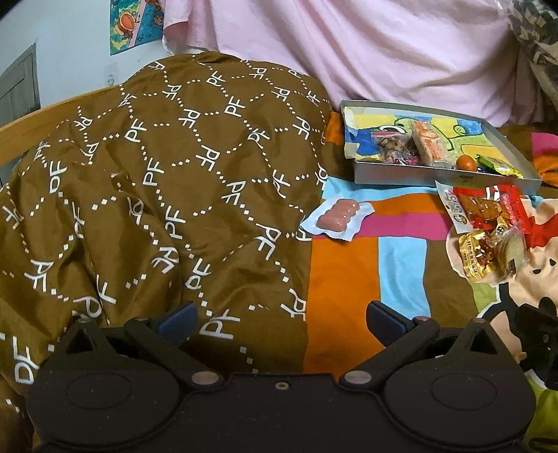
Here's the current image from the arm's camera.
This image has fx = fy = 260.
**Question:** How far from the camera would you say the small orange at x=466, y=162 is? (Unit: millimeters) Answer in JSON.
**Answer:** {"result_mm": 292}

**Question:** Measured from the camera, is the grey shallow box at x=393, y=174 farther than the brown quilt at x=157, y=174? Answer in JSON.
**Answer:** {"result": true}

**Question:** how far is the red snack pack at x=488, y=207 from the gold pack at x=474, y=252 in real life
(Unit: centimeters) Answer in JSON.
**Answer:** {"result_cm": 7.7}

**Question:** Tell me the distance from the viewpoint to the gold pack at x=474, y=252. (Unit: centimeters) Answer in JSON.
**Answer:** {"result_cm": 26.1}

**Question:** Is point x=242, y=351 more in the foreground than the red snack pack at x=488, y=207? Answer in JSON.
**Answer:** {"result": true}

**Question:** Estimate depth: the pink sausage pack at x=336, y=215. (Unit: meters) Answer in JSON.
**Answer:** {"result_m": 0.297}

